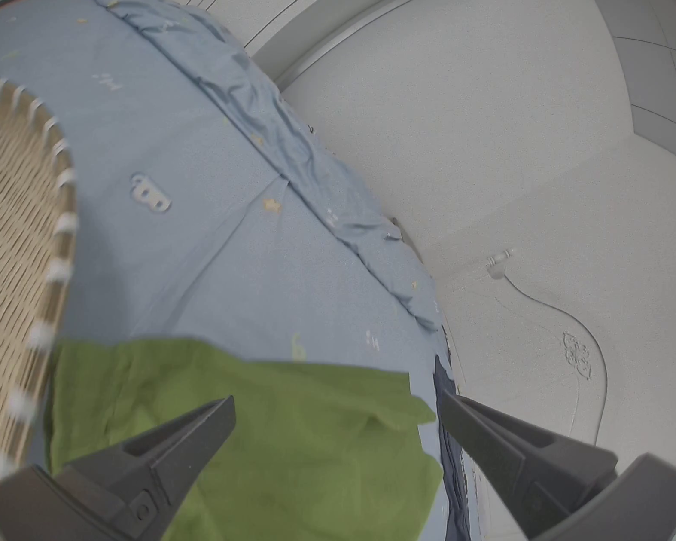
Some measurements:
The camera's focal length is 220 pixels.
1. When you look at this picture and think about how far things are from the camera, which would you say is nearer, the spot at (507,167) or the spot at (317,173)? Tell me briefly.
the spot at (317,173)
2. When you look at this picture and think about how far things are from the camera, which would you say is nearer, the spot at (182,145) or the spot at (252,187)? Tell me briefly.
the spot at (182,145)
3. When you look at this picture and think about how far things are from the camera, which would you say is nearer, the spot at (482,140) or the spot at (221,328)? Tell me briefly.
the spot at (221,328)
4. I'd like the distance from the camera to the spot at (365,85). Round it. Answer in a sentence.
I'd estimate 110 cm.
